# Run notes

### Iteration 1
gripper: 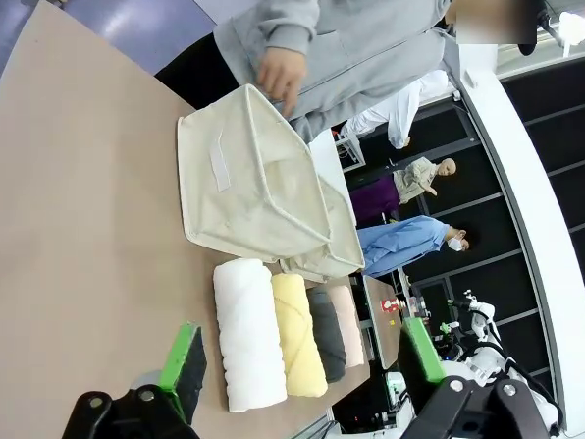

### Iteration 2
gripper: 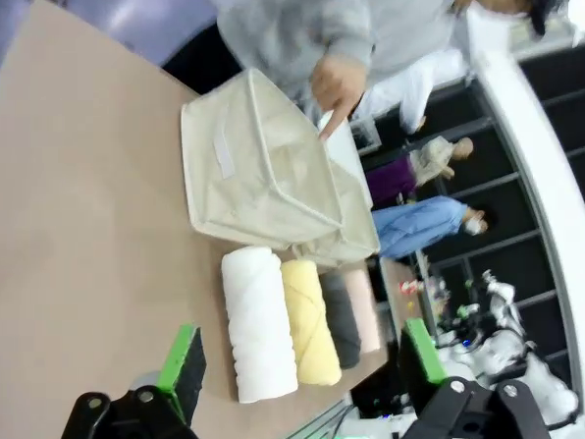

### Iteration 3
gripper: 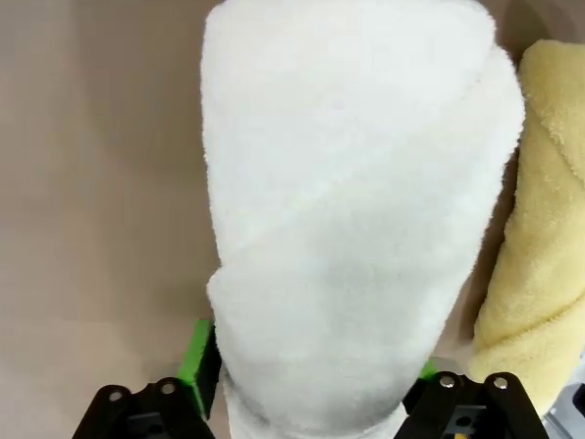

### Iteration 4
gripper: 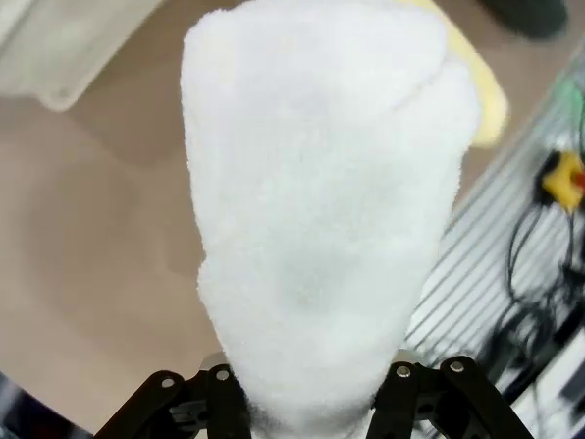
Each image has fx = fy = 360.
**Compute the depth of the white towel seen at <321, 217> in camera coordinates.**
Looking through the camera, the white towel seen at <321, 217> is about 0.07 m away.

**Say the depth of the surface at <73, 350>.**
From the viewpoint of this photo, the surface at <73, 350> is 0.30 m away.

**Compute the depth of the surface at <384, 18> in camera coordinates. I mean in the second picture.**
The camera sees the surface at <384, 18> at a depth of 0.71 m.

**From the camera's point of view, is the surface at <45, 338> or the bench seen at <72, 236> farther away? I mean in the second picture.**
Seen from the camera, of the bench seen at <72, 236> and the surface at <45, 338> the further one is the bench seen at <72, 236>.

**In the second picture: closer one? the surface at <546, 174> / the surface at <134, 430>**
Looking at the surface at <546, 174> and the surface at <134, 430>, what sits nearer the lens is the surface at <134, 430>.

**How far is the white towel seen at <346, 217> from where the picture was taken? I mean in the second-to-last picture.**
The white towel seen at <346, 217> sits 0.07 m from the camera.

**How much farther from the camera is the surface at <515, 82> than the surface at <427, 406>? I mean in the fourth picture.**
Along the optical axis, the surface at <515, 82> lies beyond the surface at <427, 406> by 0.20 m.

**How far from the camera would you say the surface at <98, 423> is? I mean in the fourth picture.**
The surface at <98, 423> lies at roughly 0.33 m from the camera.

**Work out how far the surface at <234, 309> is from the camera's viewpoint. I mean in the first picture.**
In camera coordinates, the surface at <234, 309> has a depth of 0.47 m.

